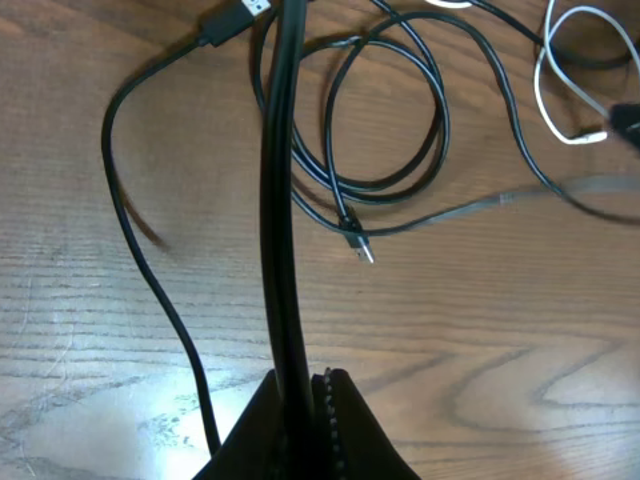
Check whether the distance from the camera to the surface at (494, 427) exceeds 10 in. yes
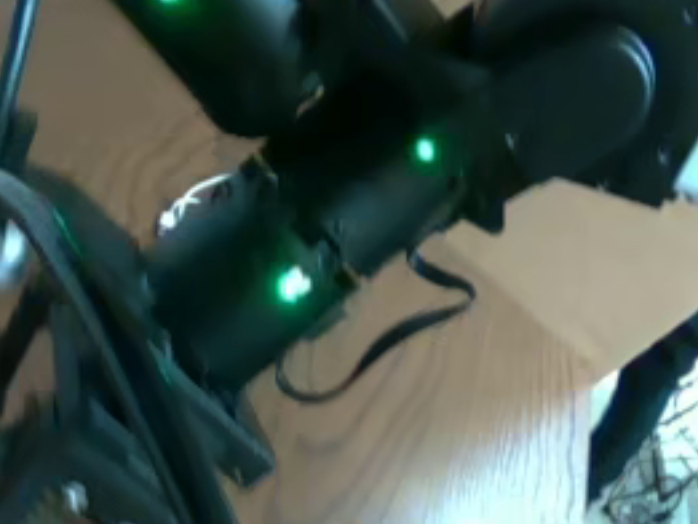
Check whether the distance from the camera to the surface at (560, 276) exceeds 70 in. no
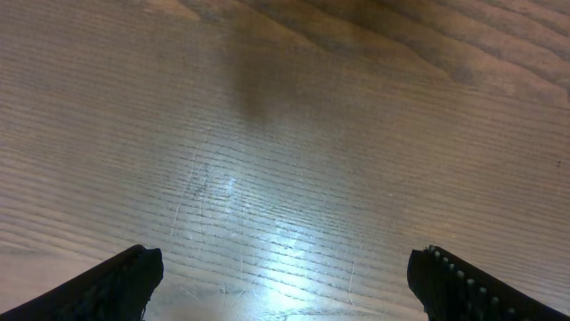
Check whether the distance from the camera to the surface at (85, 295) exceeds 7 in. no
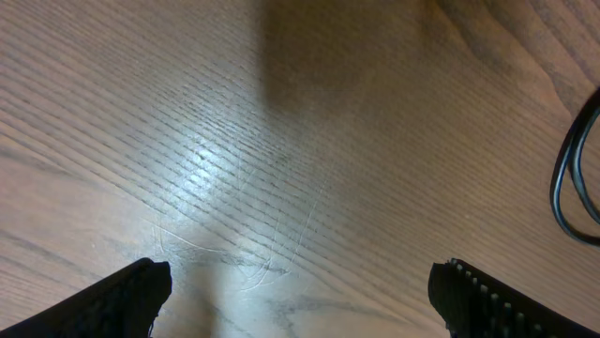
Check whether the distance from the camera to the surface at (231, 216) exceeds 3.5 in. yes
